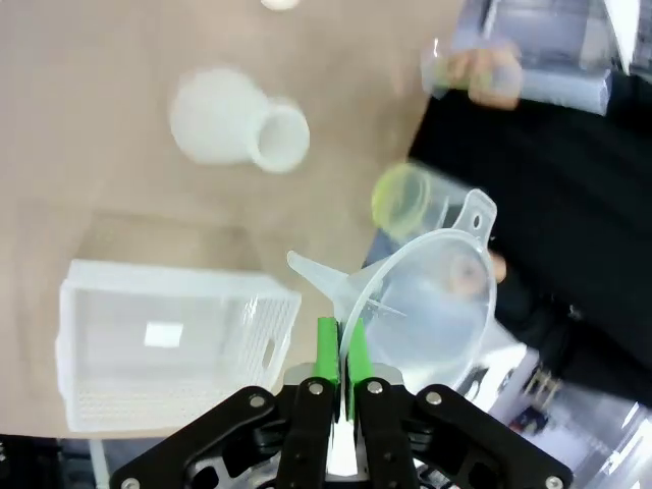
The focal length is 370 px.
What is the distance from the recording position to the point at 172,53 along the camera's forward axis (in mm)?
321

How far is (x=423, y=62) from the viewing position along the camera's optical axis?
502 mm

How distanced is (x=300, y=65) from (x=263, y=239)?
229 millimetres

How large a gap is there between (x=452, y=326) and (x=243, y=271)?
1.172 feet

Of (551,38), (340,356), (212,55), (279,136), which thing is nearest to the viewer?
(340,356)

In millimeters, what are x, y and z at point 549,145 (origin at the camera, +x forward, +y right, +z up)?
(467, 331, 155)

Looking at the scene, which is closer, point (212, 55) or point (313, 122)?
point (212, 55)

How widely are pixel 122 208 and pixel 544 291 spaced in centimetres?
60.4

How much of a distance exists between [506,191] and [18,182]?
64.5 centimetres

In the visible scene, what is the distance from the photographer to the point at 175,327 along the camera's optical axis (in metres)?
0.46

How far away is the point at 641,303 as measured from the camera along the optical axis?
379 mm

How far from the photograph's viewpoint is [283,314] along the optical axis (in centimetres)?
48.4

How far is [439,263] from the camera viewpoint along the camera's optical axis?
167mm

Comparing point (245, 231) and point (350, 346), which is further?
point (245, 231)

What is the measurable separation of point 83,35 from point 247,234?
314 millimetres

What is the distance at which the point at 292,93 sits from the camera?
1.367ft

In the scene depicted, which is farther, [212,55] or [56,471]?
[56,471]

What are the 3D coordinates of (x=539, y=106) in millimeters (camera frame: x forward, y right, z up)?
(473, 326, 220)

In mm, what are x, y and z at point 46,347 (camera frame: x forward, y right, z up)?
(355, -356, -125)

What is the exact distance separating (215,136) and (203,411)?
1.412 feet

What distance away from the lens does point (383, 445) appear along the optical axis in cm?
8.0

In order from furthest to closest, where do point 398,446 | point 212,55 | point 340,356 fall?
point 212,55, point 340,356, point 398,446

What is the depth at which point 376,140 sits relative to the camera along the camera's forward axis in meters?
0.52
